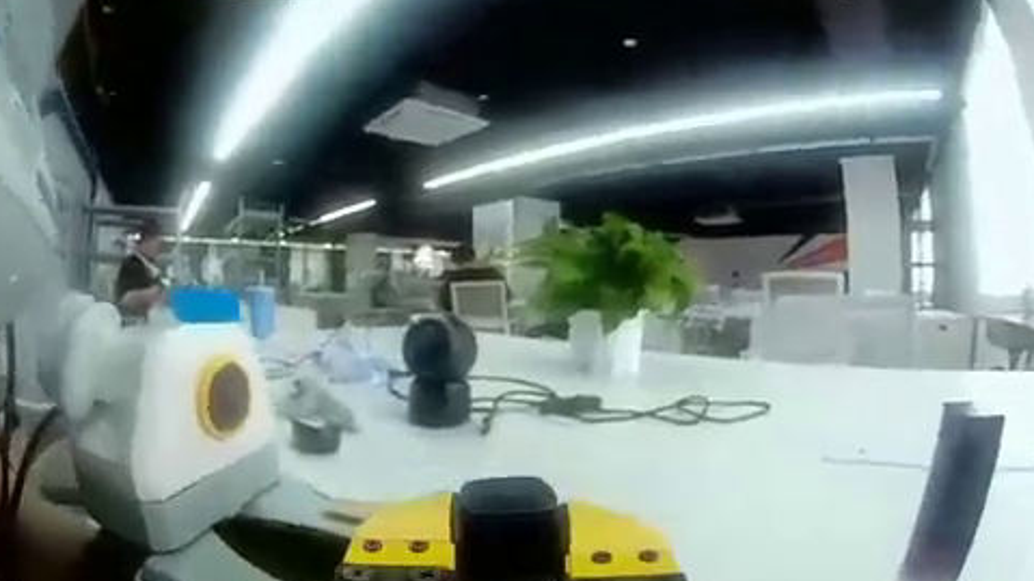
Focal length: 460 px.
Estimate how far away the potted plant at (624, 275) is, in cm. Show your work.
Real span: about 26.0 cm
Endpoints: (563, 321), (672, 240)
Span in pixels = sqrt((672 - 563)^2 + (321 - 240)^2) = 136 px
Depth = focal length * real span / span in pixels = 460 * 26.0 / 136 = 87.9 cm
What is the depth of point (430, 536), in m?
0.08
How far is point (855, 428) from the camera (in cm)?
43.8
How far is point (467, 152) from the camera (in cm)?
479.3
